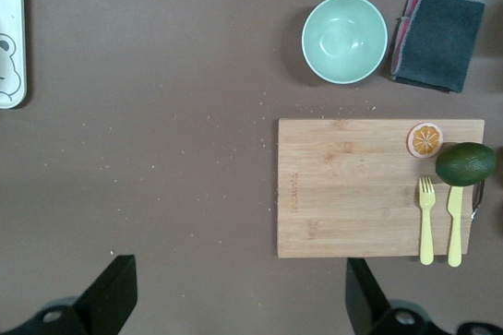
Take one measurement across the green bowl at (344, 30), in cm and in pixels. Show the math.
Real size ~ 11.7 cm
Opposite edges: (302, 39), (387, 39)
Size in pixels = 387 - 302 = 85 px
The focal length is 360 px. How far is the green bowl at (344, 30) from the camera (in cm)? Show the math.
Depth = focal length * real size / size in pixels = 360 * 11.7 / 85 = 49.6 cm
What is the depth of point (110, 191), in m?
0.587
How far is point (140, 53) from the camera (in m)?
0.542
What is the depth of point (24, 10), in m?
0.524
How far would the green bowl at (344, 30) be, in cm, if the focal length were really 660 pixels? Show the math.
Depth = focal length * real size / size in pixels = 660 * 11.7 / 85 = 90.8 cm
